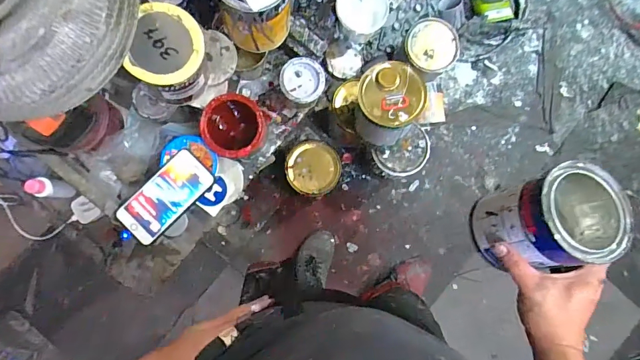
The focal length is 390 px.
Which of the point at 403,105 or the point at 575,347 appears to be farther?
the point at 403,105

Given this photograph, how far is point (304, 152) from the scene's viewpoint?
112.1 centimetres

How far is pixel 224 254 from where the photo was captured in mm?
1300

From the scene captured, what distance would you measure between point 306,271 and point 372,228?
0.920 ft

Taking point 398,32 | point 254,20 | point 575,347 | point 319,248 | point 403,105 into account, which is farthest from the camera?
point 398,32

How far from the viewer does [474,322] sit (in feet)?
4.204

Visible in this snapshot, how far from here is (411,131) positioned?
3.709 ft

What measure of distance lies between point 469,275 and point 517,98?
2.112ft

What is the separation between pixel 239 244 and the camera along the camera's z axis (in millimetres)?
1318

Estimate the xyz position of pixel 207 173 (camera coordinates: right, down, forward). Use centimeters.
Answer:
(-18.7, -1.2, 64.1)

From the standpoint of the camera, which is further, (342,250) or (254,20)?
(342,250)

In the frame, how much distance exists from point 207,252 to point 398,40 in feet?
3.232

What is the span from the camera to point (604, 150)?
1.377m

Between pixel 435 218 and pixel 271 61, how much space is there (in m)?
0.868

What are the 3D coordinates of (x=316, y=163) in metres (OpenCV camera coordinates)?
(-0.011, -0.049, 1.120)

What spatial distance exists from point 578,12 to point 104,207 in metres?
1.648

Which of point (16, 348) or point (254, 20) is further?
point (16, 348)

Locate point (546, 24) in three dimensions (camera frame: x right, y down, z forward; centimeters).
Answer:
(81.8, -56.2, 139.6)

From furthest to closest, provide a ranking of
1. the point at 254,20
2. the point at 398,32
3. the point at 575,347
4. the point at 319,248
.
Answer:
the point at 398,32 > the point at 319,248 > the point at 254,20 > the point at 575,347

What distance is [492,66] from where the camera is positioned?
137.0 centimetres

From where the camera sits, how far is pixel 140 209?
634mm

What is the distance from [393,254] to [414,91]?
2.060 feet

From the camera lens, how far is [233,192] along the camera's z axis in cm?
72.7
